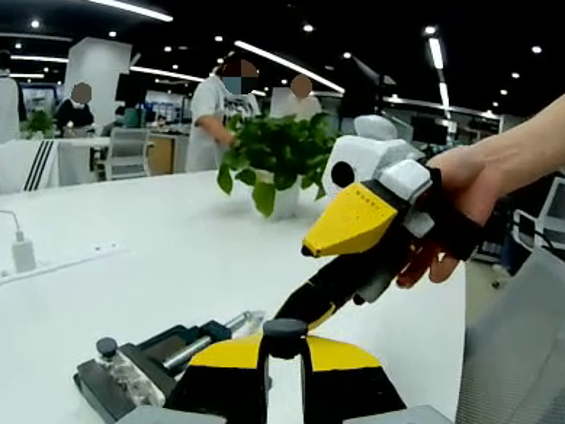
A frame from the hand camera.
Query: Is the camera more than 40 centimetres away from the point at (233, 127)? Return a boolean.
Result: True
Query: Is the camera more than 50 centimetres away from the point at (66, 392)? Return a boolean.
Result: False
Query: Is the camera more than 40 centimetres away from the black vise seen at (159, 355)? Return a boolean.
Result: False
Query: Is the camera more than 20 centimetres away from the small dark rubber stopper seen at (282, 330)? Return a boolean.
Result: False
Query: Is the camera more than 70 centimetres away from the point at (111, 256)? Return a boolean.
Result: False
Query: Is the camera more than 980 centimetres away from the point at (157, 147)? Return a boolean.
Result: False
